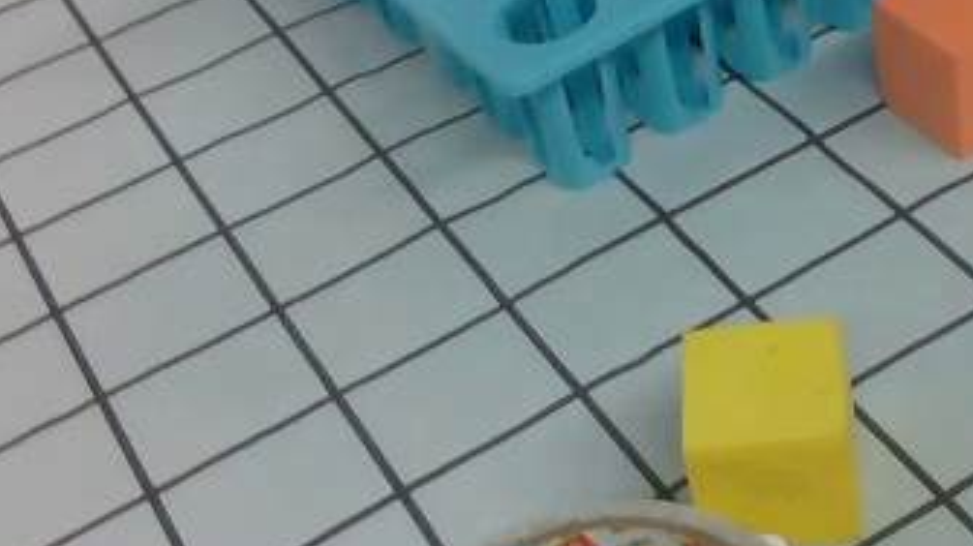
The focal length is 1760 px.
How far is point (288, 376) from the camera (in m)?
0.44
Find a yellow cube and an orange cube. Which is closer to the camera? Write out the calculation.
Yellow cube: at (768, 402), depth ~ 36.1 cm
Orange cube: at (968, 30), depth ~ 44.6 cm
Compare the depths: 36.1 < 44.6
Closer: yellow cube
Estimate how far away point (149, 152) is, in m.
0.52
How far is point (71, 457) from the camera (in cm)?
42.7
